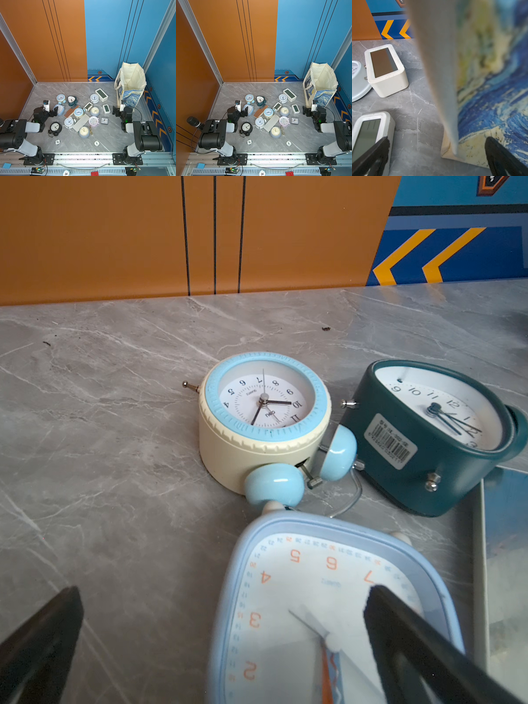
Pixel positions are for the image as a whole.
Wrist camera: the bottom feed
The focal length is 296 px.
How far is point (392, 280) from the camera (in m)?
0.466
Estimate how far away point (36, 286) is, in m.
0.386
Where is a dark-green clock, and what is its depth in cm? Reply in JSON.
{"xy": [424, 442], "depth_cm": 16.1}
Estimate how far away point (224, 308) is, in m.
0.362
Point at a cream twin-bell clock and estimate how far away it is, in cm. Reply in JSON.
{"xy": [263, 423], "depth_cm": 17.6}
